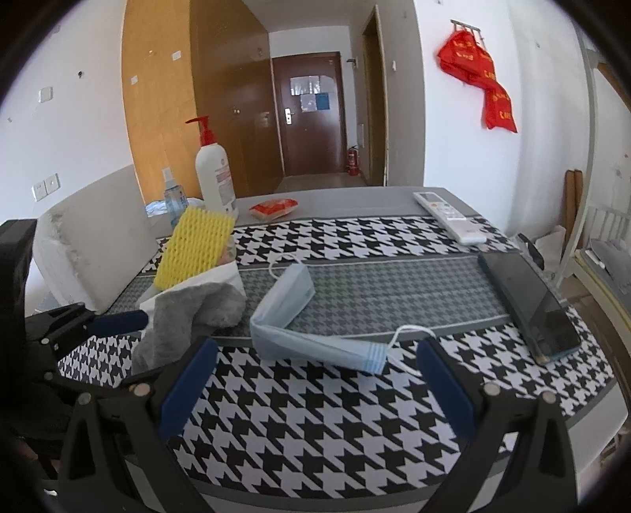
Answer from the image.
**Question:** From this vantage point, how far off is the red packet at pixel (x=274, y=207)?
**Answer:** 15 inches.

**Question:** What depth would a depth sensor at the camera report for the remote at pixel (x=449, y=217)?
**Answer:** 13 inches.

**Question:** Need depth of the pump bottle at pixel (x=215, y=173) from the camera.
**Answer:** 13 inches.

**Question:** What distance is there between pixel (x=179, y=370) and the grey cloth at pixel (x=185, y=319)?
**Answer:** 4 inches.

**Question:** Seen from the camera, which is farther off, the grey cloth at pixel (x=185, y=319) or the spray bottle at pixel (x=173, y=197)?
**Answer:** The spray bottle.

**Question:** which is nearer, pixel (x=179, y=370) or the mask at pixel (x=299, y=335)
**Answer:** Pixel (x=179, y=370).

**Question:** Work out how far the red packet at pixel (x=274, y=207) is from pixel (x=358, y=237).
**Answer:** 6 inches.

